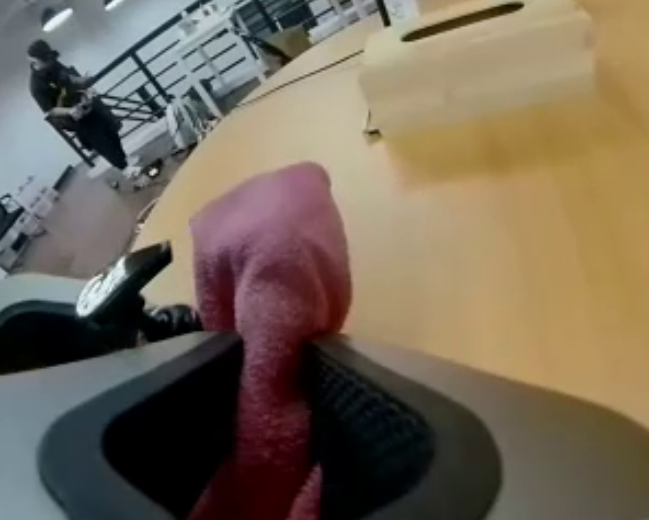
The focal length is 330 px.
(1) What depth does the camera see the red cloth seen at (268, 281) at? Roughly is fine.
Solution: about 11 cm
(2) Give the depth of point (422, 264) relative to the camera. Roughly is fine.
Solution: about 25 cm
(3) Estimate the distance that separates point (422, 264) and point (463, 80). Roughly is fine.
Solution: about 18 cm
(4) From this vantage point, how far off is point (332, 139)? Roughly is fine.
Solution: about 39 cm
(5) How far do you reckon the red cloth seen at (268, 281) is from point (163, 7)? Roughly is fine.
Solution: about 486 cm
